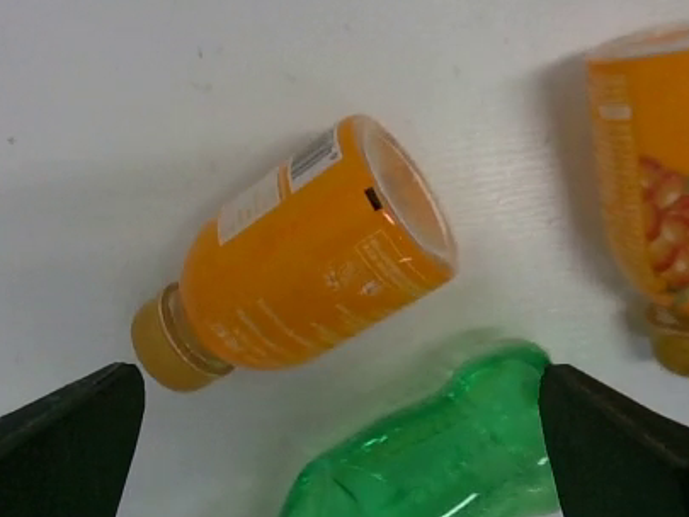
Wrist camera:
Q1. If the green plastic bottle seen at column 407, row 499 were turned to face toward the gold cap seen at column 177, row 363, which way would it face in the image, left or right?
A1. Left.

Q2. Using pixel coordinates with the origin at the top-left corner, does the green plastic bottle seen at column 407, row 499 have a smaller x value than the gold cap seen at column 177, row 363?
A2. No.

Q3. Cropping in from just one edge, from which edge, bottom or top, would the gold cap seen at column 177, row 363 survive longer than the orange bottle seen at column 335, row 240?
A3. Top.

